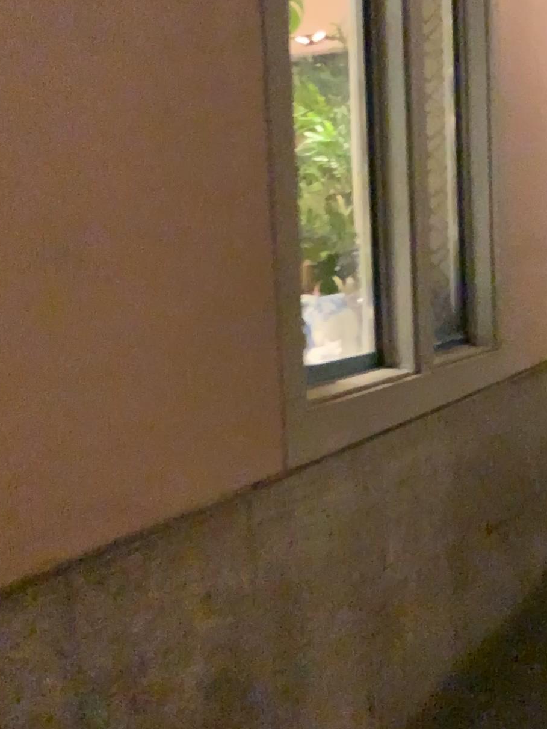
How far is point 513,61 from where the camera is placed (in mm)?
4637

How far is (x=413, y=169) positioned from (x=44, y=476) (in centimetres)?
211

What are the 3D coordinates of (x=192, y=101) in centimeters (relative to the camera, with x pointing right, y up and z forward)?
(-17, 57, 209)

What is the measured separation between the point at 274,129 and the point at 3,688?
4.85 ft

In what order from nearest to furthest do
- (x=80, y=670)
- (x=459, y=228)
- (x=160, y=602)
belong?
(x=80, y=670), (x=160, y=602), (x=459, y=228)

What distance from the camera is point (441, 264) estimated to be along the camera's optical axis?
3747mm

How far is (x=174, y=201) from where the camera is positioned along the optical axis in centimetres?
203

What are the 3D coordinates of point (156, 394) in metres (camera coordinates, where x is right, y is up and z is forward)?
(-0.23, -0.06, 1.97)

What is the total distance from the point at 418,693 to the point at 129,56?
2.30 metres

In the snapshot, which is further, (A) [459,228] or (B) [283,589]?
(A) [459,228]

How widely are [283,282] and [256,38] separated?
23.7 inches

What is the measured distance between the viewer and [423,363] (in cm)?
348

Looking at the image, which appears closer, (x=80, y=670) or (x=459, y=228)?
(x=80, y=670)

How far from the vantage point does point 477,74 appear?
419cm

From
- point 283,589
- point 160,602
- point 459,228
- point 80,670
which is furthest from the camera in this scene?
point 459,228

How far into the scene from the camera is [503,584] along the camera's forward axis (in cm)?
420

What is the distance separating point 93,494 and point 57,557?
0.14 meters

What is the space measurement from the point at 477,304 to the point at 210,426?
227 centimetres

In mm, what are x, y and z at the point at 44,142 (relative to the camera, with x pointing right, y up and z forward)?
(-391, 379, 1665)

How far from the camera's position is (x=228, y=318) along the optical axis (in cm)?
224

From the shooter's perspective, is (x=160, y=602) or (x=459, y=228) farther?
(x=459, y=228)

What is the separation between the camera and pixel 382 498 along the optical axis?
118 inches

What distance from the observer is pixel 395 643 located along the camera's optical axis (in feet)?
10.0
